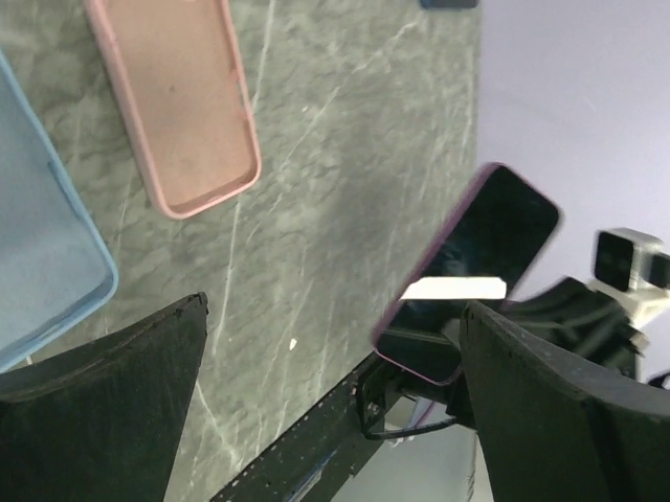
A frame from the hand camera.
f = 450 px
What's the approach-axis offset to the pink phone case seen at x=169, y=47 from the fingertips?
A. 14.8 cm B. 9.0 cm C. 5.5 cm
Answer: A
Does the pink phone case seen at x=169, y=47 appear on the right-hand side relative to the gripper?
A. Yes B. No
Answer: B
Is the blue case seen at x=12, y=267 leftwards compared to the claw?
A. Yes B. No
Answer: A
What is the depth gap between the gripper fingertips and the blue case seen at x=12, y=267, along the approach direction only?
A. 9.1 cm B. 3.3 cm C. 5.5 cm D. 2.0 cm
Answer: B
